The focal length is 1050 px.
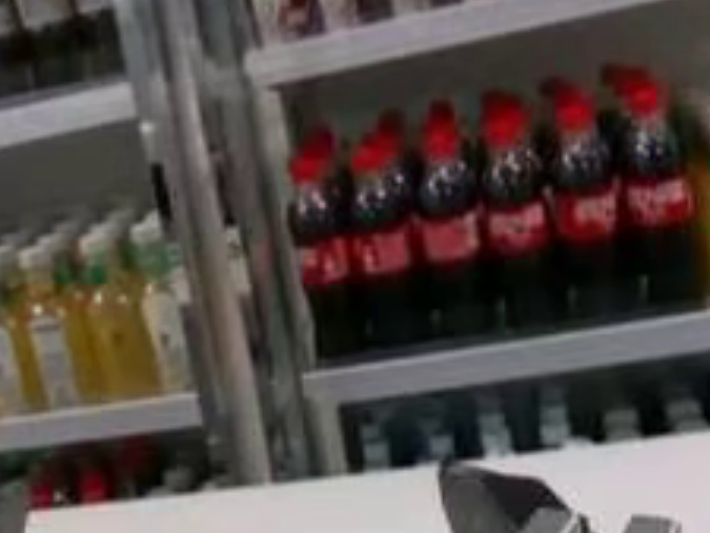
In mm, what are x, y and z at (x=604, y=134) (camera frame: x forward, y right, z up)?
(1162, 260, 141)

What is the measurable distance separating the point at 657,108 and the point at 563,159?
0.104 meters

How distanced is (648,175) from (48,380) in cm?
70.1

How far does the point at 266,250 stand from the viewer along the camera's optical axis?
116.2cm

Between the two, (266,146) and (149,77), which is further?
(266,146)

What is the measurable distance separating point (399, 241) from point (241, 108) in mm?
222

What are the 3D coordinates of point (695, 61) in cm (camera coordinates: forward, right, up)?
(140.6, 42.7, 26.2)

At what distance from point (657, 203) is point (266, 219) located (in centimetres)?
40.7

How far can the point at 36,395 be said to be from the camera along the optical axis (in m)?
1.221

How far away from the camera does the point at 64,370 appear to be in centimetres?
120.4

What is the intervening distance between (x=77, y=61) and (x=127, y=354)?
348 millimetres

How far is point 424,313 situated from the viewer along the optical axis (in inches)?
46.07

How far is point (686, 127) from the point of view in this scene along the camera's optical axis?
3.942 ft

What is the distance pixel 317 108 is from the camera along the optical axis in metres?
1.419

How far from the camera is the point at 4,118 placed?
3.813ft

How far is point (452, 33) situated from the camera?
109.9cm

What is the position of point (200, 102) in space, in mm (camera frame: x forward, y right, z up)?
(1032, -157, 163)

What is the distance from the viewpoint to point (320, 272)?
1.146m

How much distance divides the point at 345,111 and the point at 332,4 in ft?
0.966
